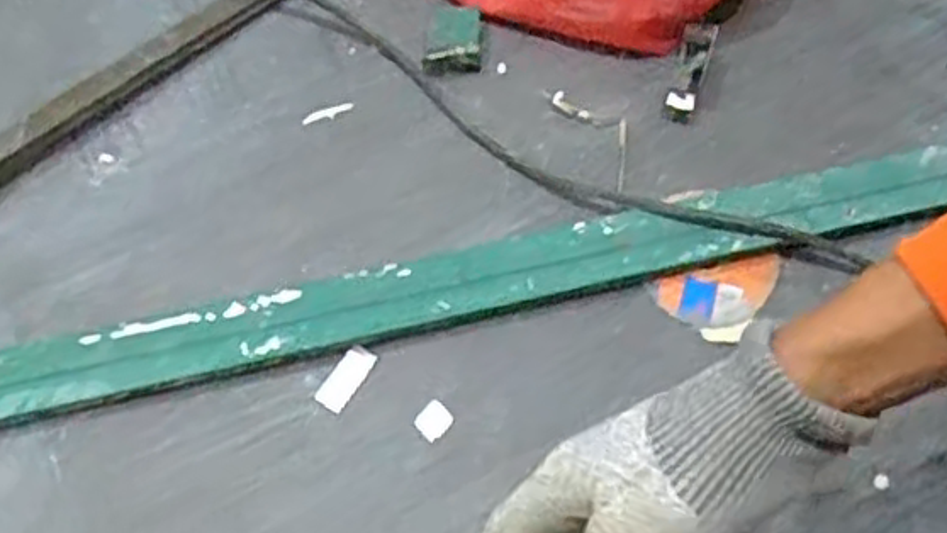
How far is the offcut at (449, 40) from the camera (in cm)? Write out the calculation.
Endpoints: (452, 5), (452, 72)
Real size ~ 4.3 cm
Size in pixels = 72 - 5 = 67 px
Focal length ~ 1000 px
Depth = focal length * real size / size in pixels = 1000 * 4.3 / 67 = 64.2 cm
